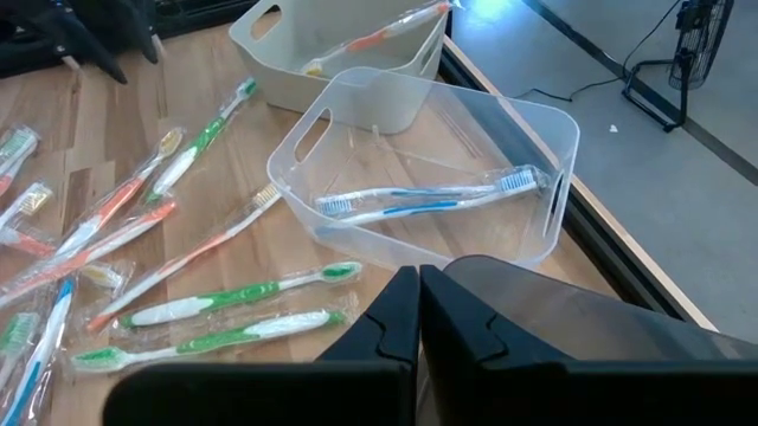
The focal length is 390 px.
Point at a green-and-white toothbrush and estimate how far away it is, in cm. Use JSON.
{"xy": [178, 309], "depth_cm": 28.4}
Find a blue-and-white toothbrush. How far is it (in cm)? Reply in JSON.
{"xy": [49, 343], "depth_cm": 27.1}
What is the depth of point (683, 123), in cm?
154.4
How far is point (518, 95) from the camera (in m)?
1.713
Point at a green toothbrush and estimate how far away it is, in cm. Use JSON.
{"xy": [185, 159], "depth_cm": 37.8}
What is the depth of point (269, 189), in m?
0.351
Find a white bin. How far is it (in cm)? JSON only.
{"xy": [320, 23], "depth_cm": 45.9}
